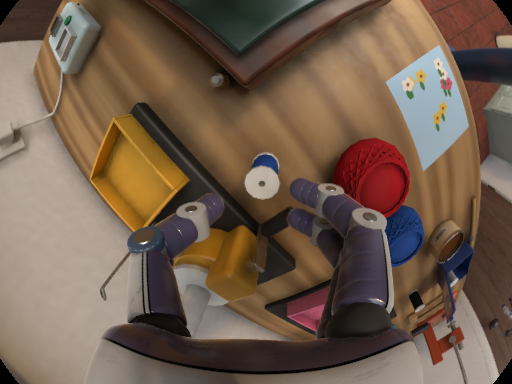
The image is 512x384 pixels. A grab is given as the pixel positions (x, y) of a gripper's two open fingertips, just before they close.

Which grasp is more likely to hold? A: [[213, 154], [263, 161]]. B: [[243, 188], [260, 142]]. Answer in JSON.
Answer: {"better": "B", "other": "finger_hits_object"}

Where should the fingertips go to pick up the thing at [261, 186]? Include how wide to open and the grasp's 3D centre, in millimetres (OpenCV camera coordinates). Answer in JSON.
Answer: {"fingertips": [[239, 166], [289, 176]], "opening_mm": 52, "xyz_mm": [9, -20, 182]}

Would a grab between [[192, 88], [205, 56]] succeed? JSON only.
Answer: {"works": false, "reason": "misses"}

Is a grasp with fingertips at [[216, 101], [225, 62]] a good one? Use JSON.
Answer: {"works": true}

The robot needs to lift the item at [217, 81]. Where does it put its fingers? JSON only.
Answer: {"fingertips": [[213, 97], [229, 65]]}

